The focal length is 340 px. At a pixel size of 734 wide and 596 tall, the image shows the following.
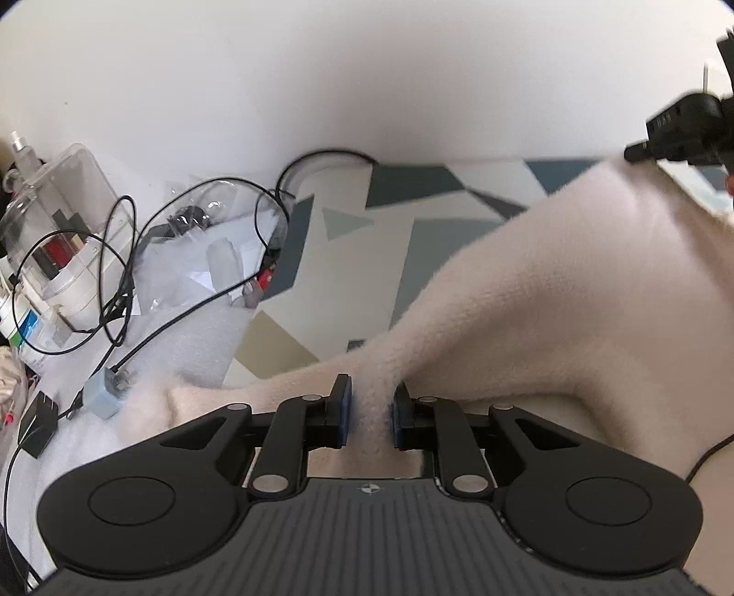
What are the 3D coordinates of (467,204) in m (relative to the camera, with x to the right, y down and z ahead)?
(0.097, -0.094, 0.311)

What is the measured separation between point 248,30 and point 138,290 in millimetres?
330

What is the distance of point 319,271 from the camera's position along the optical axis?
0.303 metres

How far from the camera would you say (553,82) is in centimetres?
27.5

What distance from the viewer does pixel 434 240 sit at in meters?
0.289

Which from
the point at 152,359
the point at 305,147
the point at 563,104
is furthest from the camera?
the point at 305,147

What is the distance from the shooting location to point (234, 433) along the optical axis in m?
0.078

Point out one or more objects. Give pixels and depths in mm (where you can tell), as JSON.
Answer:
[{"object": "clear plastic container", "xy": [55, 220]}, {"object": "small pale blue plug adapter", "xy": [107, 393], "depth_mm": 207}, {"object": "cream fleece garment", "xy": [574, 298]}]

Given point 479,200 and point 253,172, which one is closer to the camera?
point 479,200

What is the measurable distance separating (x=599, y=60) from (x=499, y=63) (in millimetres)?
125

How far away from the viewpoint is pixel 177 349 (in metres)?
0.256

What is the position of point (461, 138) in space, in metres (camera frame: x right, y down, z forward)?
(0.109, -0.187, 0.349)

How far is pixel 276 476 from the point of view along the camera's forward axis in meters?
0.062

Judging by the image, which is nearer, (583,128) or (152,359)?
(152,359)

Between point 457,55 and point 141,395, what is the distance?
16.84 inches

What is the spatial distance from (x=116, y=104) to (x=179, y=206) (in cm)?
19.3

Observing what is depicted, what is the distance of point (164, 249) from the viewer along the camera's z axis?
15.49 inches

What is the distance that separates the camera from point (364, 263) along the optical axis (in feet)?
0.966
